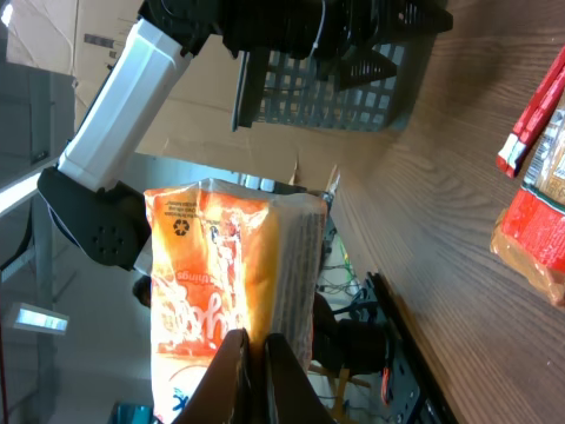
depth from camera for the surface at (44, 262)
150.0 inches

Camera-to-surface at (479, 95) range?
17.5 inches

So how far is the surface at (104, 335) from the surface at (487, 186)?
182.3 inches

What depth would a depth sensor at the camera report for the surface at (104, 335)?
165.5 inches

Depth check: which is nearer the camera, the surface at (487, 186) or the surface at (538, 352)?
the surface at (538, 352)

